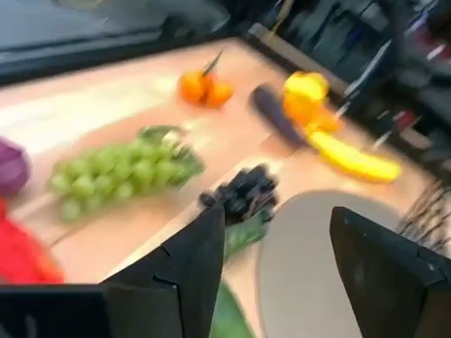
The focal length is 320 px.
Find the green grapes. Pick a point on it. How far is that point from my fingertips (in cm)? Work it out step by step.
Where the fingertips would meet: pixel (275, 225), depth ≈ 11.0 cm
Green grapes: pixel (117, 172), depth ≈ 27.4 cm
Ahead = object depth - fingertip depth = 27.4 - 11.0 = 16.4 cm
Right of the fingertips ≈ -12.2 cm
Down from the fingertips ≈ -1.8 cm
Distance = √(ahead² + right² + down²) = √(16.4² + (-12.2)² + (-1.8)²) = 20.5 cm
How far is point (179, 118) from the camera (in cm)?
44.9
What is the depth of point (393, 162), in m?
0.635
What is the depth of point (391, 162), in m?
0.632
